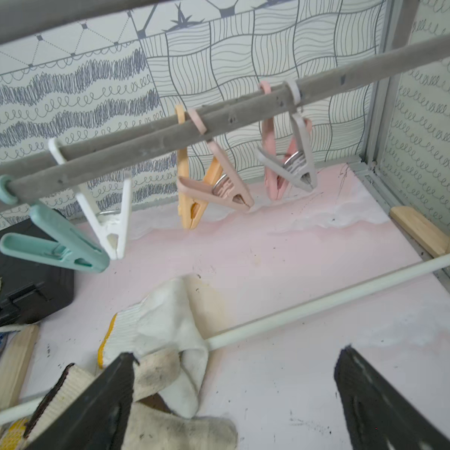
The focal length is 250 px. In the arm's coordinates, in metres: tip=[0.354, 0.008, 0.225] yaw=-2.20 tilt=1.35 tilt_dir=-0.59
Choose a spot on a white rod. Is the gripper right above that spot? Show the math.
White rod: pixel (325, 300)
Where the gripper would land: below the image
Offset right in the image ≈ 0.084 m
Offset up in the image ≈ 0.148 m
Image right, in the arm's axes = (cos(yaw), sin(yaw)) = (cos(-2.20), sin(-2.20)) = (-0.589, -0.808)
Image up, in the arm's axes = (-sin(yaw), cos(yaw)) = (0.808, -0.589)
Move = offset right × image right + offset up × image up = 0.084 × (-0.589, -0.808) + 0.148 × (0.808, -0.589) = (0.070, -0.155) m
Goal = tip + move = (0.354, 0.008) + (0.070, -0.155) = (0.424, -0.147) m
Length of the move = √(0.070² + (-0.155)²) = 0.170 m
Lined up (within 0.02 m)? 0.170 ≥ 0.02, so no
